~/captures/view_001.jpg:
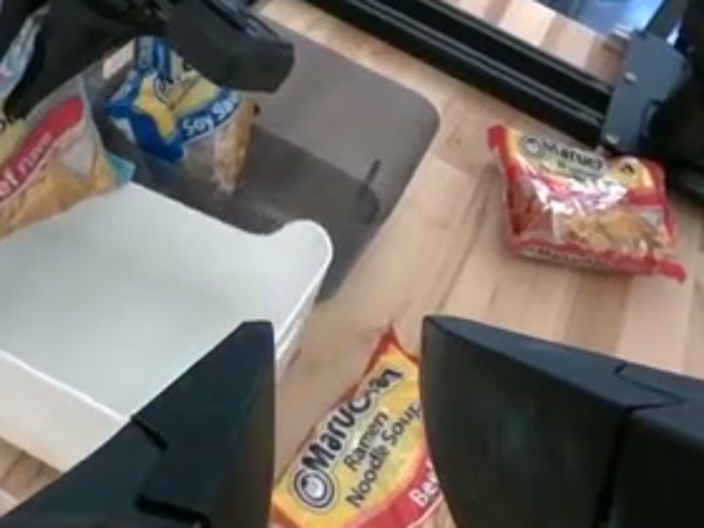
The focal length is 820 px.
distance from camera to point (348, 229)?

52.6 cm

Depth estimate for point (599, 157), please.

65.5 cm

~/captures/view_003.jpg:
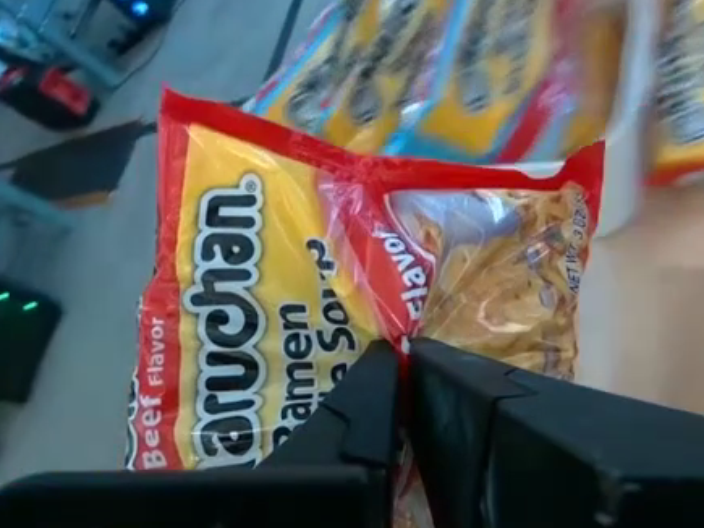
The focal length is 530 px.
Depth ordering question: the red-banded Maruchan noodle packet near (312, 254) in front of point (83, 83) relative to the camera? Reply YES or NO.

YES

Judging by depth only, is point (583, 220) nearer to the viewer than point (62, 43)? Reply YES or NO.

YES

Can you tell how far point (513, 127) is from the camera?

23.2 cm

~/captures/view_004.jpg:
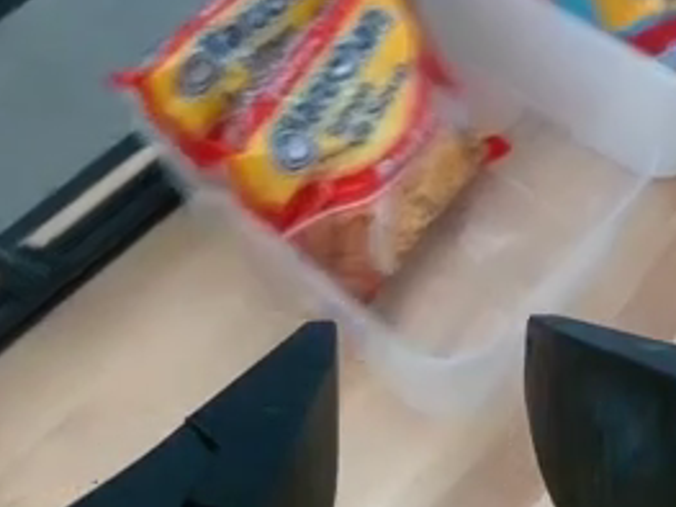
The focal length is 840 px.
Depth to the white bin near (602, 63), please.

36.6 cm

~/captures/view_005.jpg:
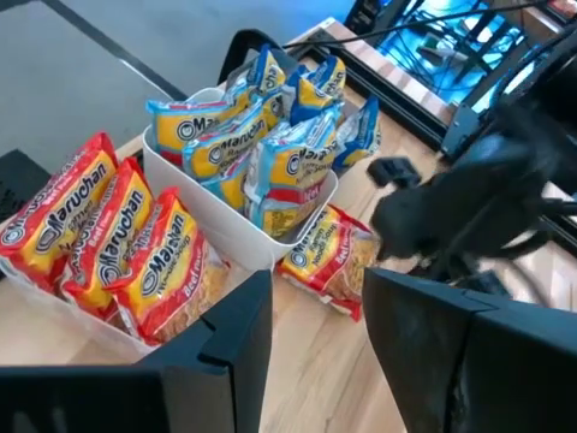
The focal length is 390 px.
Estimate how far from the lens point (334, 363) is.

42.6 cm

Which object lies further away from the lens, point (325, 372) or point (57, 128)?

Point (57, 128)

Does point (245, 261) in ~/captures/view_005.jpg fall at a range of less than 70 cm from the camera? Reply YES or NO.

YES

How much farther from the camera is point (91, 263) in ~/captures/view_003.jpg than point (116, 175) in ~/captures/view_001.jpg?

187.7 cm

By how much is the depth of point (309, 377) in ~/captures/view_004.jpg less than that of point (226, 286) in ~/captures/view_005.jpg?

32.9 cm

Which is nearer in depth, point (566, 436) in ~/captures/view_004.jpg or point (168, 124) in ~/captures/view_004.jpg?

Point (566, 436) in ~/captures/view_004.jpg

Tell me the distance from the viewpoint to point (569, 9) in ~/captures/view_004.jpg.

36.4 cm

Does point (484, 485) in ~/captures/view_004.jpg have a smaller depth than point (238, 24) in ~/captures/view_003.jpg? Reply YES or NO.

YES

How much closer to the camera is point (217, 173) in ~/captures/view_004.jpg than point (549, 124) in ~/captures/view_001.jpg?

35.7 cm

